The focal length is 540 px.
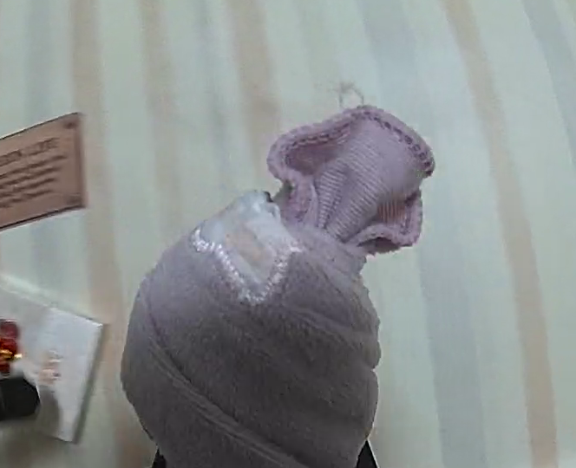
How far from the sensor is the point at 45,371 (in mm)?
222

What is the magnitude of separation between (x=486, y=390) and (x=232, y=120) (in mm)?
152

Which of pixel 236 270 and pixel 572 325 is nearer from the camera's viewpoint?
pixel 236 270

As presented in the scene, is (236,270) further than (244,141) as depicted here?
No

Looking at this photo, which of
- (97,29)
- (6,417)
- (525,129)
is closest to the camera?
(6,417)

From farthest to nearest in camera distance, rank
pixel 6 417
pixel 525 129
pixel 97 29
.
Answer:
pixel 97 29
pixel 525 129
pixel 6 417

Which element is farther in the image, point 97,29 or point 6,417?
point 97,29

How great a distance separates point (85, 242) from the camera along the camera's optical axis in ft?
0.747

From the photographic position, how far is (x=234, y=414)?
0.255 feet

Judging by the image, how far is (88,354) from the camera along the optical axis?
0.220 meters

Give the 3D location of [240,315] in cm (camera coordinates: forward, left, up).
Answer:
(7.5, 0.7, -1.1)

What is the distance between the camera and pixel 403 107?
0.712ft

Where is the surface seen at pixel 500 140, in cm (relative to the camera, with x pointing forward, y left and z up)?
(21.0, -8.8, 4.0)

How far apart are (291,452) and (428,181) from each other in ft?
0.504

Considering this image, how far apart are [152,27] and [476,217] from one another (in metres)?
0.169

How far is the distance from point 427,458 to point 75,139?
208mm

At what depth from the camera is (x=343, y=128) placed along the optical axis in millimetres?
93

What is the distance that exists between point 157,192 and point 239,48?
74 mm

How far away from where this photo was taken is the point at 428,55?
21.9 centimetres

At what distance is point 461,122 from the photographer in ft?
0.699

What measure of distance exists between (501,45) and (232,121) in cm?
12.3

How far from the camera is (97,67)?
0.240 metres

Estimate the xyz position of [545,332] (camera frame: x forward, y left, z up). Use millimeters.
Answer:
(197, -104, -37)
